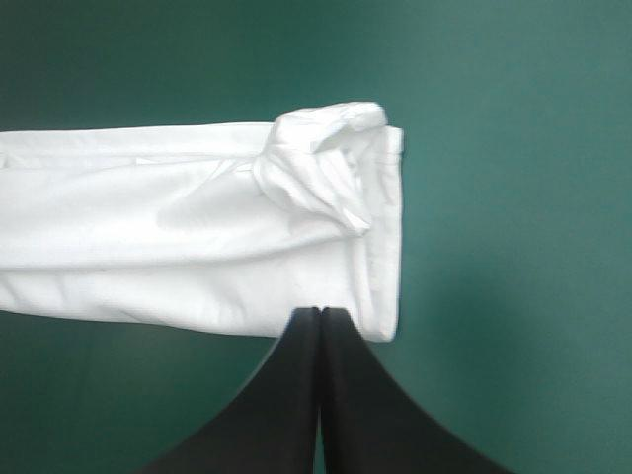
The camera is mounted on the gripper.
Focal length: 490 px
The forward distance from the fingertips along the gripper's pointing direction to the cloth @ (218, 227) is 209 mm.
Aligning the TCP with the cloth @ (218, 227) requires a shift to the left.
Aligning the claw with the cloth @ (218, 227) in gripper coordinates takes 69 mm left and 55 mm down.
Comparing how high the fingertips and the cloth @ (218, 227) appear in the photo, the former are lower.
